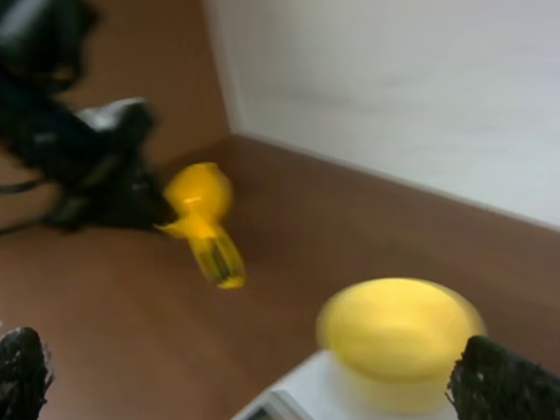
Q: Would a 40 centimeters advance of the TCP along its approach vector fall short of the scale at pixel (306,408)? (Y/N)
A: N.
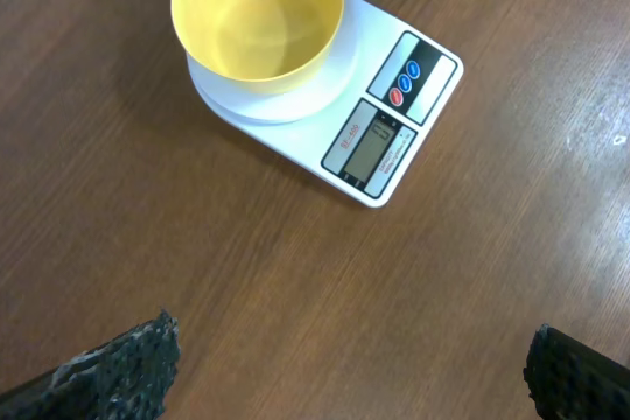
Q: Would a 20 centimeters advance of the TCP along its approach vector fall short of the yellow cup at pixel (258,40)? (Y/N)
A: Y.
